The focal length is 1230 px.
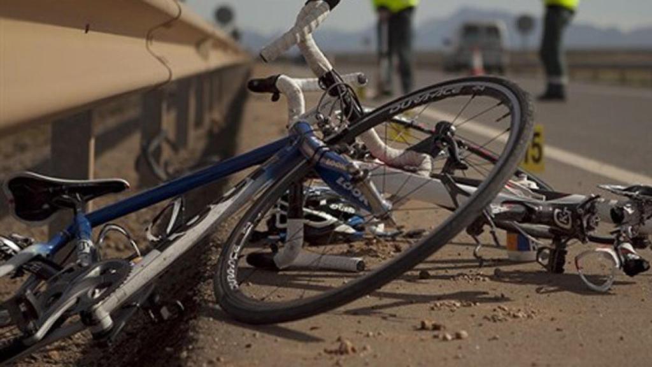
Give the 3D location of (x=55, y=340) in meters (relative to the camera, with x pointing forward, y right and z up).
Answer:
(3.27, -0.72, -0.42)

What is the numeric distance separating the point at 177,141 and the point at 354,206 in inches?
284

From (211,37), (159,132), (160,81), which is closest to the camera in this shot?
(160,81)

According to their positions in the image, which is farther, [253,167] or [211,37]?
[211,37]

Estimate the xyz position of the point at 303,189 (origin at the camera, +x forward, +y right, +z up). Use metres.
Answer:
(4.07, -0.07, -0.02)

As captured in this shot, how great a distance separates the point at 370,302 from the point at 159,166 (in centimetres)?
472

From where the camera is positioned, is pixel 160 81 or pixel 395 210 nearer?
pixel 395 210

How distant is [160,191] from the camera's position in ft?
12.9

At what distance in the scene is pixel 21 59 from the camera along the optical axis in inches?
124

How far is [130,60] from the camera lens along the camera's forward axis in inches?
204

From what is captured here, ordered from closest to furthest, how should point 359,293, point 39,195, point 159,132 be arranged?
point 359,293 < point 39,195 < point 159,132

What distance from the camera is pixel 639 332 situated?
3426mm

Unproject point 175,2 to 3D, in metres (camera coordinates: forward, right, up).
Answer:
(6.52, -0.80, 0.96)

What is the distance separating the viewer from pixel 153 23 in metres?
5.96

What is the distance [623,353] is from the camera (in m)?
3.19

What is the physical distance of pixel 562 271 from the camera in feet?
13.9

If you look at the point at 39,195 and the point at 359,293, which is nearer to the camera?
the point at 359,293

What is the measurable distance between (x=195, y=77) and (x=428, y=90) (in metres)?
9.04

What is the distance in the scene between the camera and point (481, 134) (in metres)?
5.23

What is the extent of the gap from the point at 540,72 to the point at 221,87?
3559 centimetres

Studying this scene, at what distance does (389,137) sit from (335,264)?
1.73ft

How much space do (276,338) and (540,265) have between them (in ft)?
4.73

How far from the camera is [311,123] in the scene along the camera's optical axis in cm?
405
